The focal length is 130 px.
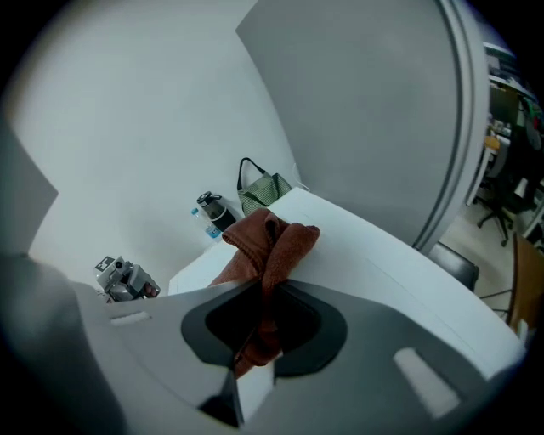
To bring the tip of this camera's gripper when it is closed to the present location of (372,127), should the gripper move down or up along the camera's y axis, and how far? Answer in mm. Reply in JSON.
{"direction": "up", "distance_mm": 262}

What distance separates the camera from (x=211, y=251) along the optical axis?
205mm

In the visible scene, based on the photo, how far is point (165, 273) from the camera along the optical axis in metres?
0.591

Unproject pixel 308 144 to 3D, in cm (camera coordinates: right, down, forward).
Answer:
(12.8, -24.7, 40.3)

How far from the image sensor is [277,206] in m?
0.210

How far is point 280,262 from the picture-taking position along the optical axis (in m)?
0.096

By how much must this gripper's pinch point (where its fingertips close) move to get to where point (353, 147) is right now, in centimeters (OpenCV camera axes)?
(23.4, -24.1, 19.0)

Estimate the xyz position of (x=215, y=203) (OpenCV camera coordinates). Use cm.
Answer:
(-23.1, -4.8, 50.7)

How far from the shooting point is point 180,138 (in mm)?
391

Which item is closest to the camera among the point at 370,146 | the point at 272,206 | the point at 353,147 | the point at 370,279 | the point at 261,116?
the point at 370,279

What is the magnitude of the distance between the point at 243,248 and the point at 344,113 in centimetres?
38.0

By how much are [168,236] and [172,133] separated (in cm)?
46.4

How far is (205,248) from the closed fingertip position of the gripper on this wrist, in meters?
0.654

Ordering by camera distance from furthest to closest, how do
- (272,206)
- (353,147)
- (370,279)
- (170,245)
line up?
(170,245) → (353,147) → (272,206) → (370,279)

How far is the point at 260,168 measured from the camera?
0.583 m

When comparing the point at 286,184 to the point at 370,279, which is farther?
the point at 286,184

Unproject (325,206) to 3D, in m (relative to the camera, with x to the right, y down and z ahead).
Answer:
(0.074, -0.011, 0.165)

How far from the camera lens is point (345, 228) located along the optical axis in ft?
0.429

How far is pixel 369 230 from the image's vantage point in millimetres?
116

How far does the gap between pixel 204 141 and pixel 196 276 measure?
49.2 cm

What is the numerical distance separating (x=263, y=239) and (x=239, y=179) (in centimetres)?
50.3

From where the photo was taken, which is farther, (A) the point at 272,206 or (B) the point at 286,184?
(B) the point at 286,184

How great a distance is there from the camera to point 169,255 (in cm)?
56.5

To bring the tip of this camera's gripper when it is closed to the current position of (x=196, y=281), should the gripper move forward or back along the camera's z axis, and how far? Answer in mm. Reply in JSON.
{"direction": "forward", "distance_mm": 63}

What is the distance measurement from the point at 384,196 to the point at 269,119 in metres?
0.542

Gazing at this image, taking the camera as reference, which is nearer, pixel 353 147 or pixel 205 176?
pixel 353 147

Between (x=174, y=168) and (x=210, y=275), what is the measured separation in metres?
0.486
